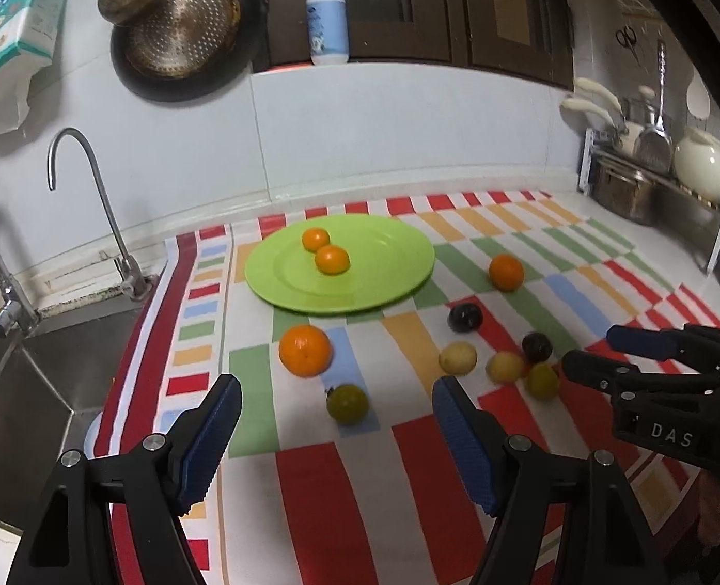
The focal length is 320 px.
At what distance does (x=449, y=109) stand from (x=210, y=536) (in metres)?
0.618

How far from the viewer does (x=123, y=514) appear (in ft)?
0.428

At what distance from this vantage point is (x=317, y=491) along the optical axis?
16.4 cm

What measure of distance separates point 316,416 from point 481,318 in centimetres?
16.1

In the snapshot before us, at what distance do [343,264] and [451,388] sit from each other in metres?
0.254

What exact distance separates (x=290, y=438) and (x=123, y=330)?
29.0 centimetres

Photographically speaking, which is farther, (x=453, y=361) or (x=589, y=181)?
(x=589, y=181)

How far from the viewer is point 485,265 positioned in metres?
0.361

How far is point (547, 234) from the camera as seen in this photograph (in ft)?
1.415

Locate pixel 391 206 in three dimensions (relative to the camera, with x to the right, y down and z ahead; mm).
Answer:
(52, -140, 504)

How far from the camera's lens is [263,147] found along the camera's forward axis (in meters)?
0.420

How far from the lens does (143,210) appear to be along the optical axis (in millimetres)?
404

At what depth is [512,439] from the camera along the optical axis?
0.238ft

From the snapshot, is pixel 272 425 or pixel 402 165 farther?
pixel 402 165

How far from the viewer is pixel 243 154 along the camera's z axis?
16.37 inches

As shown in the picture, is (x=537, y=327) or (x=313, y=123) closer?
(x=537, y=327)

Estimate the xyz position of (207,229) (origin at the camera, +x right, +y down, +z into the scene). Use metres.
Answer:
(-0.233, -0.098, 0.441)

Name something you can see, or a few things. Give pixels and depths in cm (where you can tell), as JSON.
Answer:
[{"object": "wall", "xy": [177, 140], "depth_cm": 36.7}, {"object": "soap bottle", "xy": [328, 19]}, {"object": "green plate", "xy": [382, 277], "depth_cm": 33.9}, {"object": "steel sink", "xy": [5, 391]}]
